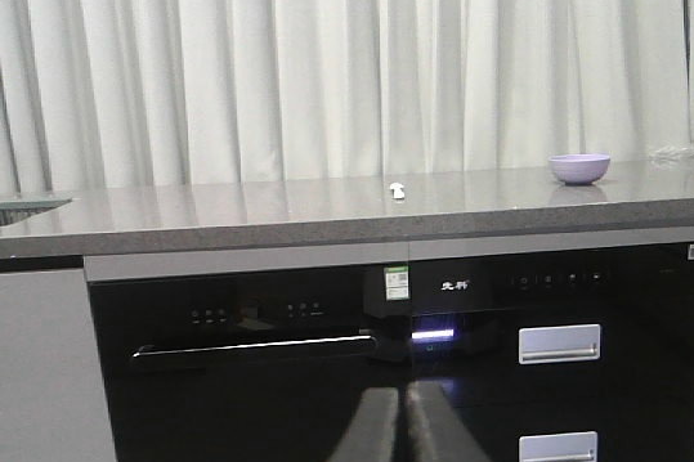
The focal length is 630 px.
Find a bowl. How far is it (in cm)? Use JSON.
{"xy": [580, 169], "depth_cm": 136.6}
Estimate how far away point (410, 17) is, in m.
1.703
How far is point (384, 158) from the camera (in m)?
1.766
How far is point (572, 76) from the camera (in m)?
1.775
